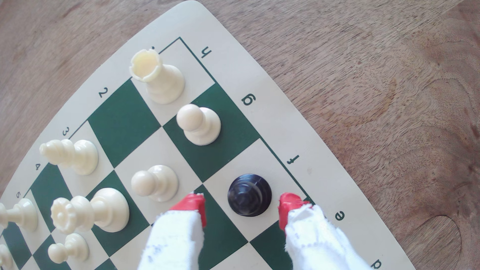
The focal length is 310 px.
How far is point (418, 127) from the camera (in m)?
0.151
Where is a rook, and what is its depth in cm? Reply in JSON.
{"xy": [155, 75], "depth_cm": 13.2}
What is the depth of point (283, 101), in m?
0.157
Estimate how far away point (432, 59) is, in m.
0.156
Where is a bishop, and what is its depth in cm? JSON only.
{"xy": [250, 195], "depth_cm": 13.7}
